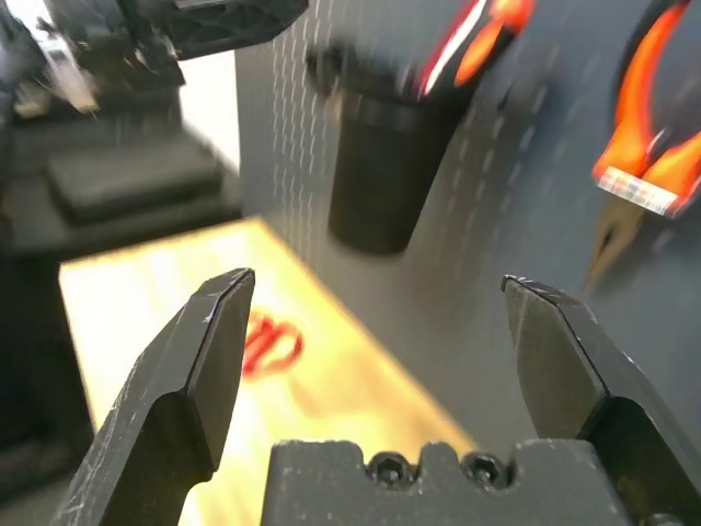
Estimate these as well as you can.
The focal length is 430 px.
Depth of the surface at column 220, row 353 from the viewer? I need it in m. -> Maybe 0.096 metres.
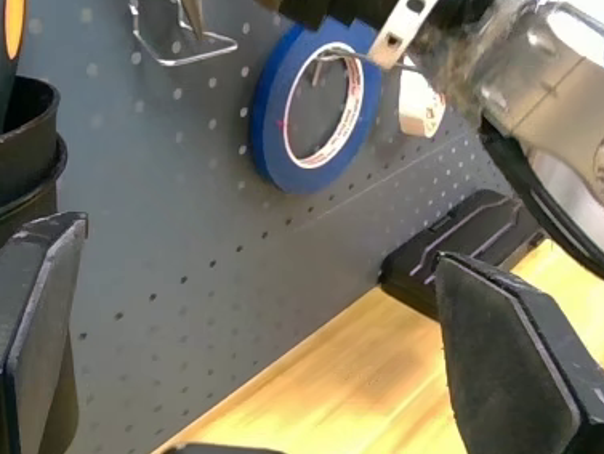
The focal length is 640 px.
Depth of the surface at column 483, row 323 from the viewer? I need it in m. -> Maybe 0.110 metres.
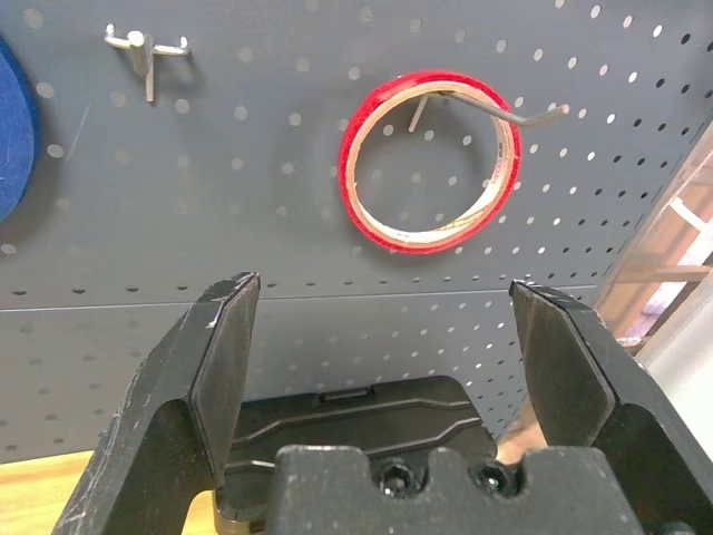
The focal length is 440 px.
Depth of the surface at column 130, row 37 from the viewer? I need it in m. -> Maybe 0.163 metres.
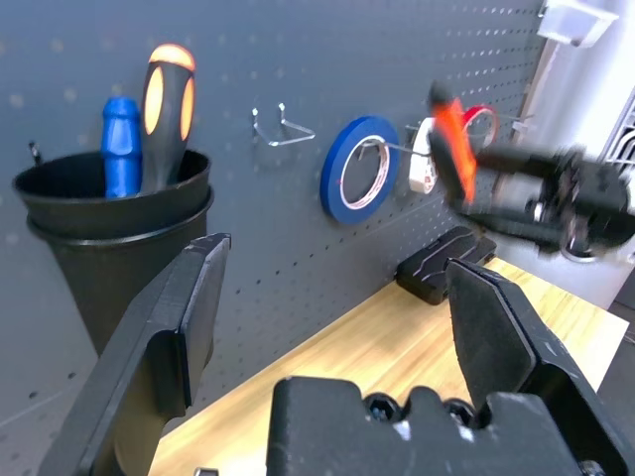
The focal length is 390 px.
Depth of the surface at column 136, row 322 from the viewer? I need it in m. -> Maybe 0.079 metres.
